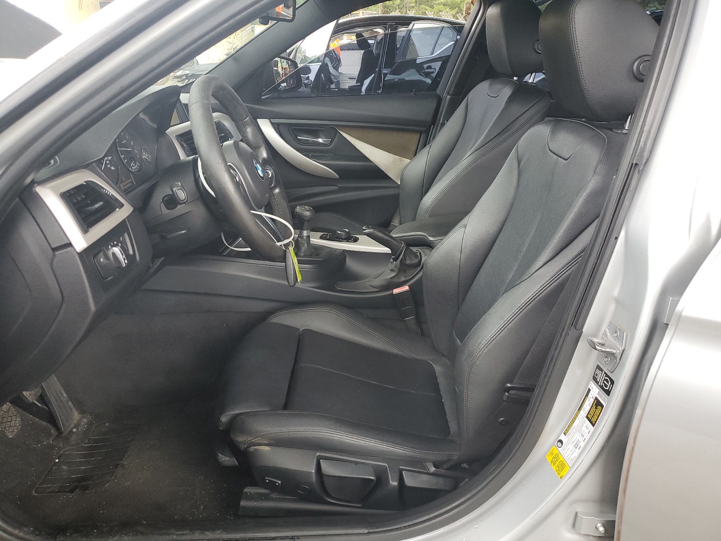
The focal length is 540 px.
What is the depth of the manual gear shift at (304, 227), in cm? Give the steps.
Edge pixels: (304, 205), (305, 257)
True size: about 13.7 cm
Size in pixels = sqrt((305 - 304)^2 + (257 - 205)^2) = 52 px
Depth = focal length * true size / size in pixels = 540 * 13.7 / 52 = 142.3 cm
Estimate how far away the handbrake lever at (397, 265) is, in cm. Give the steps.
Edge pixels: (383, 229), (351, 291)
True size: about 18.0 cm
Size in pixels = sqrt((383 - 351)^2 + (291 - 229)^2) = 70 px
Depth = focal length * true size / size in pixels = 540 * 18.0 / 70 = 138.9 cm
